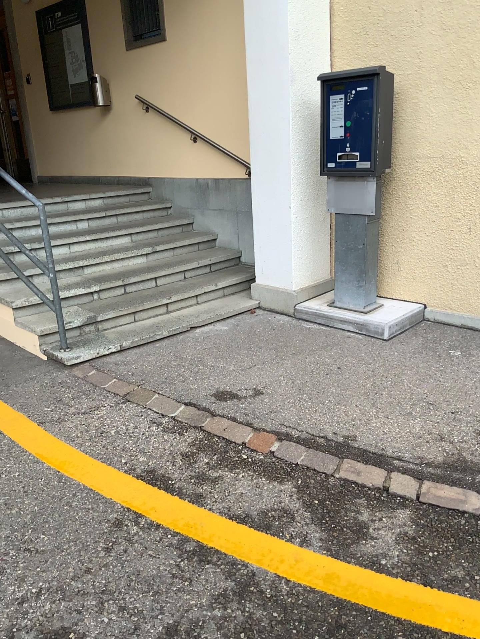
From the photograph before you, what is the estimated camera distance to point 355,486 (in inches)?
90.9

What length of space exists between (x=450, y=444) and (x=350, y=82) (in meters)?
2.40

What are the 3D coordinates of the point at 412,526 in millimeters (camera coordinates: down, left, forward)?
(837, -677, 2070)

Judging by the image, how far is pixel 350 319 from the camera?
13.1ft

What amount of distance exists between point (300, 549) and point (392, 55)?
3308 millimetres

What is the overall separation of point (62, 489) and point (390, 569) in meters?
1.42

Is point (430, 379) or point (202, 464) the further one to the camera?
point (430, 379)

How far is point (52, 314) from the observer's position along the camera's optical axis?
3.90m

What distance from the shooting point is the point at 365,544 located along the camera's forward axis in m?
2.00

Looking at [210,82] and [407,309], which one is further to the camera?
[210,82]

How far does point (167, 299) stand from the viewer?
4.35m

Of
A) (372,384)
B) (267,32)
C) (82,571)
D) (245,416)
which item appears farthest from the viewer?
(267,32)

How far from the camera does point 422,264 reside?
398 centimetres

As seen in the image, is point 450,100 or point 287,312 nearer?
point 450,100

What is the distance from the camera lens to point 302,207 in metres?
4.24

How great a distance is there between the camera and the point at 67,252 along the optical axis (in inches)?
182

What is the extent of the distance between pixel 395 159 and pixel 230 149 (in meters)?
1.62

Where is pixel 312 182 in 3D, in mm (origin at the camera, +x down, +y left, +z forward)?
(-1056, -595, 4297)

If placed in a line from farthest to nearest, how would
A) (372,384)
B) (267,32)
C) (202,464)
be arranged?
(267,32) → (372,384) → (202,464)

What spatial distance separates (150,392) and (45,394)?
64 cm

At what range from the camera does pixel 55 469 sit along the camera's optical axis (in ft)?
8.25

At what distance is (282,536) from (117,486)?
0.78 m

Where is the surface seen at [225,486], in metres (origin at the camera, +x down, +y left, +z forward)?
(0.77, 0.06, 2.35)
